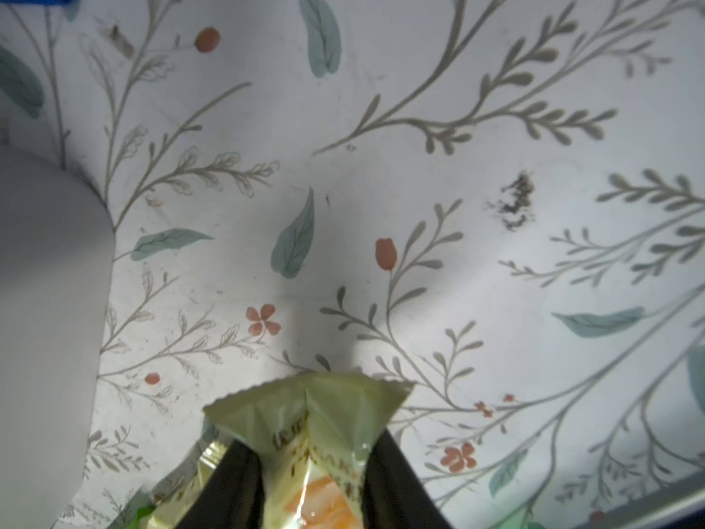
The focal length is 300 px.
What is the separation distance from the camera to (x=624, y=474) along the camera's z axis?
14.3 cm

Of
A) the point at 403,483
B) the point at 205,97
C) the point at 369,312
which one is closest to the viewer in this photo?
the point at 403,483

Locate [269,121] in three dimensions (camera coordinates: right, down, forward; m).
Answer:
(-0.027, -0.043, 0.092)

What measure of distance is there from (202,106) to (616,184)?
0.434 feet

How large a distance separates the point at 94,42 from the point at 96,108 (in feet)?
0.060

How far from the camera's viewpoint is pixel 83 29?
8.1 centimetres

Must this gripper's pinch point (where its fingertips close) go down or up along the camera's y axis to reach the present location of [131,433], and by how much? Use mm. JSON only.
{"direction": "down", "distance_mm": 31}

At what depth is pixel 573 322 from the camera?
11.8 centimetres

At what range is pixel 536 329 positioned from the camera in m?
0.119

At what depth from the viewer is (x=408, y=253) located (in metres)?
0.109

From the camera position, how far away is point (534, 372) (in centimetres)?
12.6

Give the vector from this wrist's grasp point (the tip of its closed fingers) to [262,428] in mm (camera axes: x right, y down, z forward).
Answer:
(-11, -10, -22)

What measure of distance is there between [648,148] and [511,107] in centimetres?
4.2

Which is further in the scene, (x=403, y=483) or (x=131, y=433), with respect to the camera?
(x=131, y=433)

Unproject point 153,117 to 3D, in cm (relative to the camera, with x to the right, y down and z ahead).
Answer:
(-6.6, -4.6, 9.1)

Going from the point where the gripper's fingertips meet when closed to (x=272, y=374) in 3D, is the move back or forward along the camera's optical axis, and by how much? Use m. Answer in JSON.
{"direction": "forward", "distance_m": 0.031}

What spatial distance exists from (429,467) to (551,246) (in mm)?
104

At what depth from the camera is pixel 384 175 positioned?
0.326ft

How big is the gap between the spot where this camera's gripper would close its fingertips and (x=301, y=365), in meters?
0.033

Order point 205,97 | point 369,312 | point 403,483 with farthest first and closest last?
point 369,312
point 205,97
point 403,483

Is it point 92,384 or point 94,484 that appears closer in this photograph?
point 92,384

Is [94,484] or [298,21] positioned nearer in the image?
[298,21]

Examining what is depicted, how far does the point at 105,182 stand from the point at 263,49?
0.072 meters

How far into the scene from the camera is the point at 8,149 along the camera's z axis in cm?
8.9

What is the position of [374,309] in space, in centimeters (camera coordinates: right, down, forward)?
(0.7, 1.6, 11.6)

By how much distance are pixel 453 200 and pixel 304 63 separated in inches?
2.43

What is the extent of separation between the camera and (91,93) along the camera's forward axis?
8.8cm
